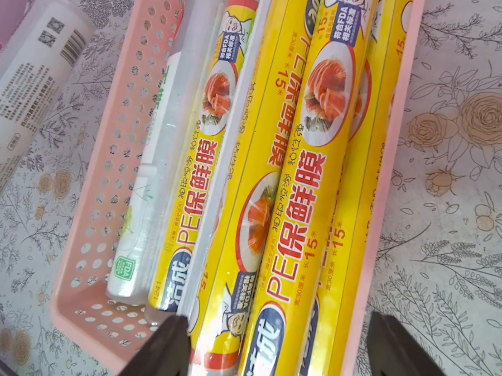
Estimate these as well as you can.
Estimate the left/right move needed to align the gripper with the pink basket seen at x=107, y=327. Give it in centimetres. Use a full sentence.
The TCP must translate sideways to align with the pink basket seen at x=107, y=327, by 14.5 centimetres to the left.
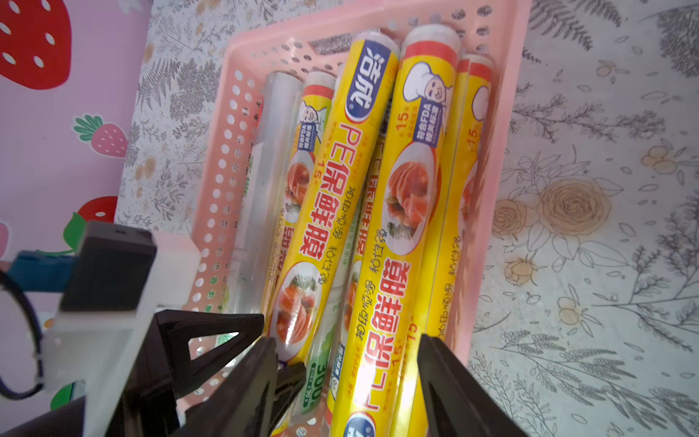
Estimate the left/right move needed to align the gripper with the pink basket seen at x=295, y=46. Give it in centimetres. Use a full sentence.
The TCP must translate sideways to align with the pink basket seen at x=295, y=46, by 4.8 centimetres to the left.
